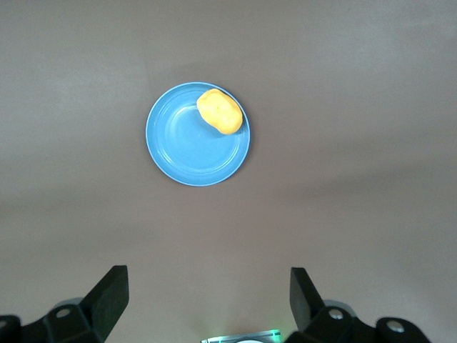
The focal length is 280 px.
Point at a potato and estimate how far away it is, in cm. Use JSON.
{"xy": [219, 111], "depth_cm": 48.7}
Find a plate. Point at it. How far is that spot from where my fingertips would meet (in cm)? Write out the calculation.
Where the fingertips would meet: pixel (212, 273), depth ≈ 16.4 cm
Plate: pixel (186, 153), depth ≈ 55.7 cm
Forward = object depth - fingertip depth = 55.7 - 16.4 = 39.3 cm
Right of the fingertips ≈ -7.8 cm
Down from the fingertips ≈ -9.7 cm
Distance = √(forward² + right² + down²) = √(39.3² + (-7.8)² + (-9.7)²) = 41.2 cm
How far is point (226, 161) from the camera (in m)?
0.56
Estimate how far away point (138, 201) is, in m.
0.59
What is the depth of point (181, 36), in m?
0.51
